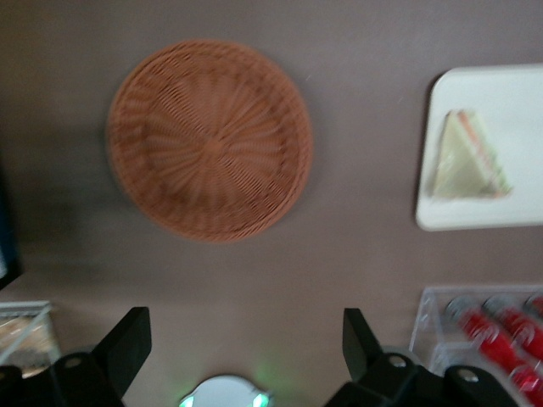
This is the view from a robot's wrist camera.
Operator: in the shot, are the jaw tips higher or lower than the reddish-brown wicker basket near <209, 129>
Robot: lower
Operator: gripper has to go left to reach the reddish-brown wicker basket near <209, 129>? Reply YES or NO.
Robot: YES
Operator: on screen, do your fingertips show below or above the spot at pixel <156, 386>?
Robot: above
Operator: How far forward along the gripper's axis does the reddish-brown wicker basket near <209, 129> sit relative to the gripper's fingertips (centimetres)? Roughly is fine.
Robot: 37 cm
